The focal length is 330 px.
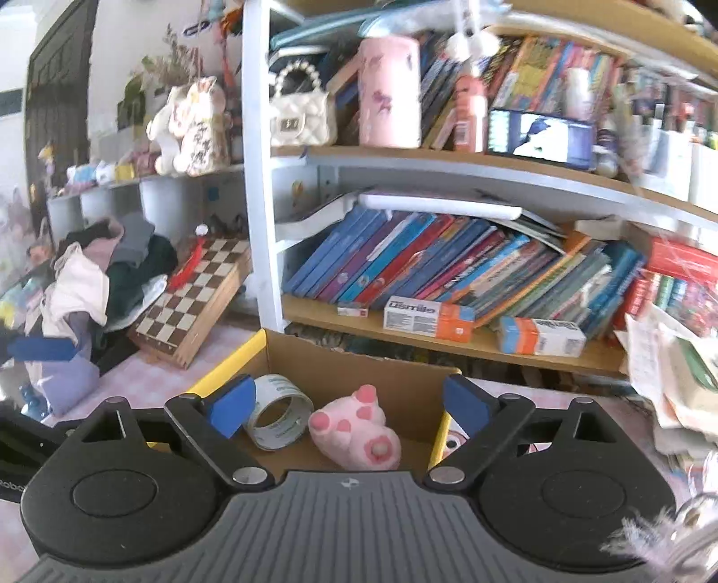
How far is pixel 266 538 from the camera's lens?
38mm

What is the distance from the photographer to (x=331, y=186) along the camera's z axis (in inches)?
29.58

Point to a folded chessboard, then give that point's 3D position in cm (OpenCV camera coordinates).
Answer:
[193, 296], at (-27.4, -0.4, 54.9)

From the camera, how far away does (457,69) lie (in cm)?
40.2

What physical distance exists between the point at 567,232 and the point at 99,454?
0.631 m

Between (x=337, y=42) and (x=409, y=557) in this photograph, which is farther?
(x=337, y=42)

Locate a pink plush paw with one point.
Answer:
(355, 426)

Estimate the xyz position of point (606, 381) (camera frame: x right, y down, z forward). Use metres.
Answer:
(0.440, 0.141, 0.435)

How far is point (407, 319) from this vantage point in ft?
1.753

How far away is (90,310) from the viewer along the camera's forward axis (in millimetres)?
448

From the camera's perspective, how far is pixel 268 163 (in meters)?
0.489

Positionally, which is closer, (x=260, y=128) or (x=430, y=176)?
(x=260, y=128)

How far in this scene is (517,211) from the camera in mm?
385

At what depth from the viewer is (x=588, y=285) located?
0.451 metres

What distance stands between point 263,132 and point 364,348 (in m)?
0.430

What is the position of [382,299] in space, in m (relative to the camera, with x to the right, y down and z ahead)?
(0.059, 0.000, 0.593)

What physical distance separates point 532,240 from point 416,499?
52.6 cm

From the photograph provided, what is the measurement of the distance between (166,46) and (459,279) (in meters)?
0.876

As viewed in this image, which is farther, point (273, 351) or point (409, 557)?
point (273, 351)
